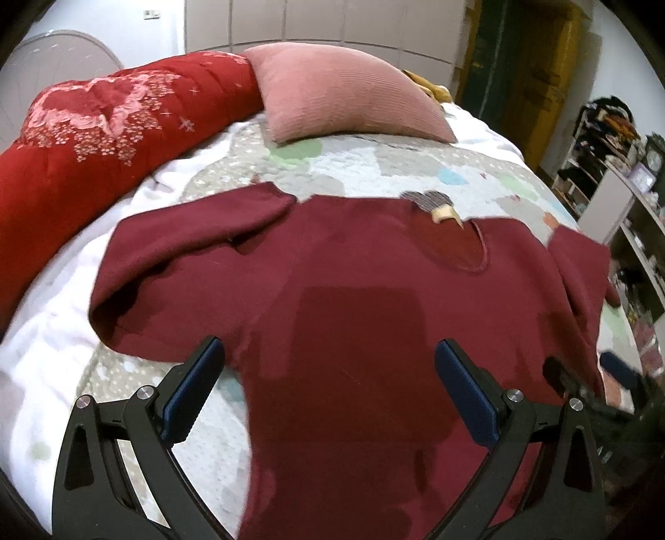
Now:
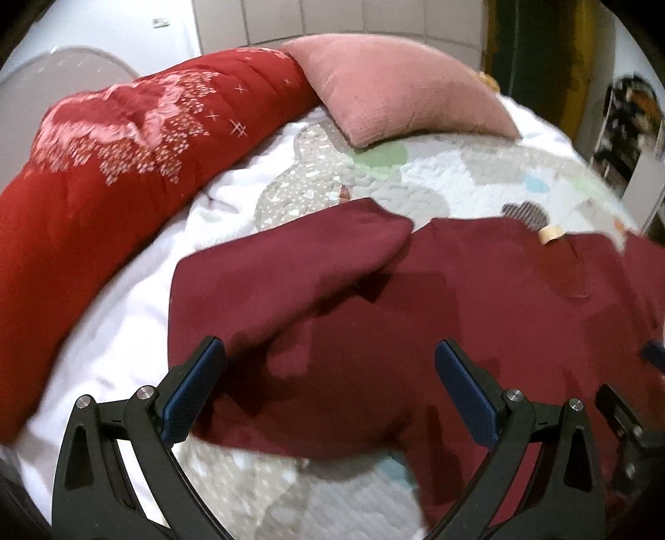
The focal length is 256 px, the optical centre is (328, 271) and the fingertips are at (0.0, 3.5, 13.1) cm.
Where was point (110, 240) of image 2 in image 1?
[74, 206]
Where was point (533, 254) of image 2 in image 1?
[422, 230]
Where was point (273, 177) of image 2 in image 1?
[205, 166]
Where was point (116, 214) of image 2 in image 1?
[81, 186]
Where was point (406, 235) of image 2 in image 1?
[284, 207]
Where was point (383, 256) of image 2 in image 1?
[260, 221]
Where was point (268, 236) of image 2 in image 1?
[184, 207]
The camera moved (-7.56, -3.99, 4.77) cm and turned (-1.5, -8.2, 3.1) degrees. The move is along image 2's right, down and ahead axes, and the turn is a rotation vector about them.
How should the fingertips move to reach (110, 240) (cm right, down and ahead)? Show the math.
Match in image 1: (74, 206)
Lens distortion: too large to triangulate
Estimated depth ≈ 18.9 cm
Right of the camera ≈ -22.2 cm
Down from the camera ≈ -3.2 cm
From the fingertips = (right, down, depth) - fingertips = (-22.2, -3.2, 18.9) - (0.0, 3.5, 13.1) = (-22.2, -6.7, 5.8) cm
If I closed now, would that point be between the fingertips? no
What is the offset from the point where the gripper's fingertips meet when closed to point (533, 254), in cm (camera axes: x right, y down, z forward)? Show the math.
Match in image 1: (422, 230)
Lens distortion: too large to triangulate
Estimated depth ≈ 19.4 cm
Right of the camera ≈ 20.4 cm
Down from the camera ≈ -1.7 cm
From the fingertips = (right, down, depth) - fingertips = (20.4, -1.7, 19.4) - (0.0, 3.5, 13.1) = (20.4, -5.2, 6.3) cm
If I closed now, would that point be between the fingertips? no
